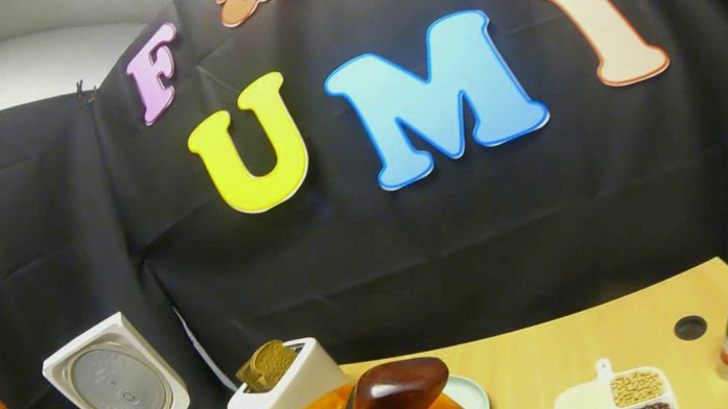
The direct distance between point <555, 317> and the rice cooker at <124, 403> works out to 85 centimeters.
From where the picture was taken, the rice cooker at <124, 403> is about 37 centimeters away.
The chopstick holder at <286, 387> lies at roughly 43 centimeters from the camera.
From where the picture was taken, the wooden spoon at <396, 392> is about 8 centimeters away.
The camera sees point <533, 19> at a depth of 47 centimeters.
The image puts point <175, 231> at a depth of 85 centimeters.
